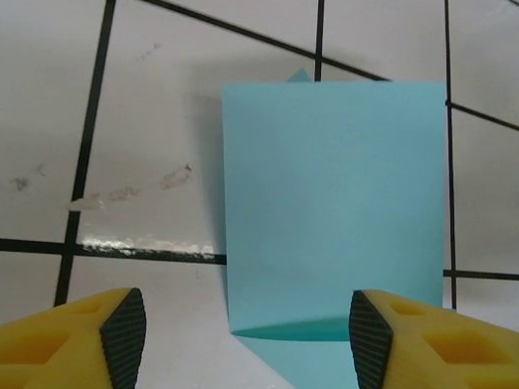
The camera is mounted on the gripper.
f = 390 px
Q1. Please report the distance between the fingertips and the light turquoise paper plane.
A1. around 7.5 cm

